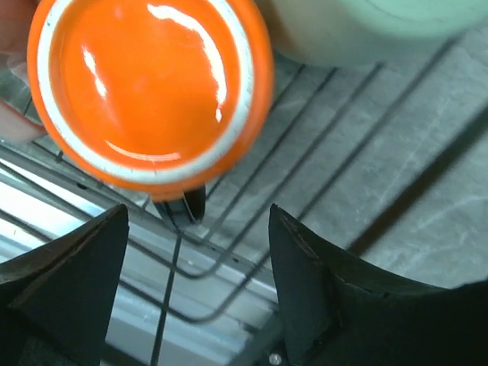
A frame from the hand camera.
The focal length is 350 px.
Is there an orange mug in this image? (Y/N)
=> Y
